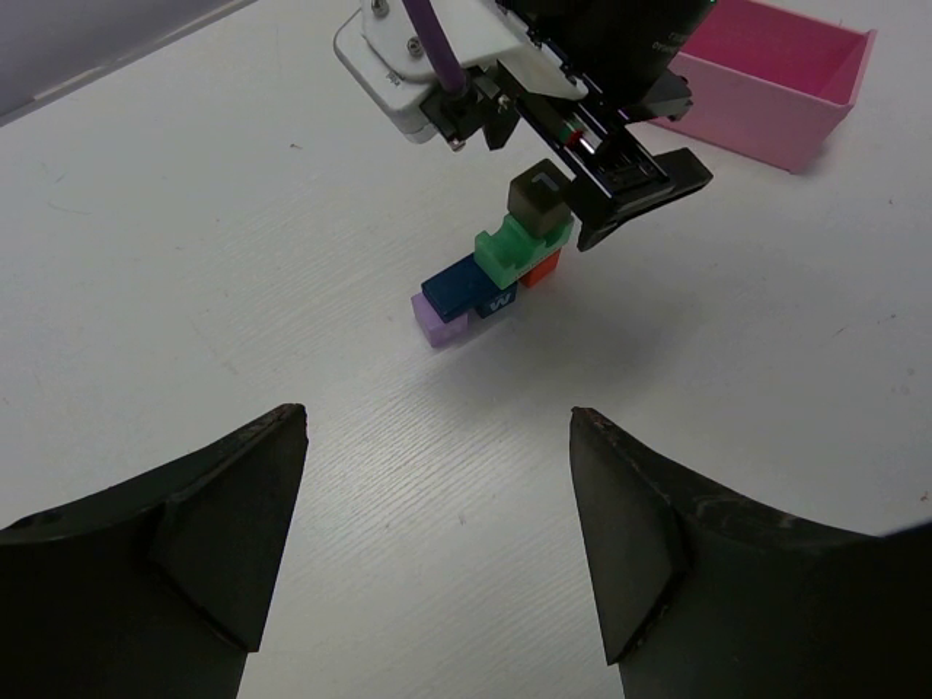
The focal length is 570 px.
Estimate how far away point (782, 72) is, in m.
0.457
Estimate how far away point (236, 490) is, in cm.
10.3
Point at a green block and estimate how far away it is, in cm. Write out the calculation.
Location: (506, 254)
Opposite edges: (506, 217), (540, 263)
Size in pixels = √((540 − 506)² + (263 − 217)²) = 57 px
Actual size ≈ 3.6 cm
Distance = focal length × actual size / size in pixels = 570 × 3.6 / 57 = 36.0 cm
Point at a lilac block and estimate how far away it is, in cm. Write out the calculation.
Location: (439, 331)
Opposite edges: (414, 314), (461, 334)
Size in pixels = √((461 − 414)² + (334 − 314)²) = 51 px
Actual size ≈ 3.6 cm
Distance = focal length × actual size / size in pixels = 570 × 3.6 / 51 = 40.2 cm
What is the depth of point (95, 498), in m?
0.086
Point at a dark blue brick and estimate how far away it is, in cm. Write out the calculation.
Location: (460, 287)
Opposite edges: (432, 306), (485, 275)
Size in pixels = √((485 − 432)² + (306 − 275)²) = 61 px
Actual size ≈ 4.1 cm
Distance = focal length × actual size / size in pixels = 570 × 4.1 / 61 = 38.3 cm
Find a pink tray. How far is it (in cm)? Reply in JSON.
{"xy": [804, 69], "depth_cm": 44.7}
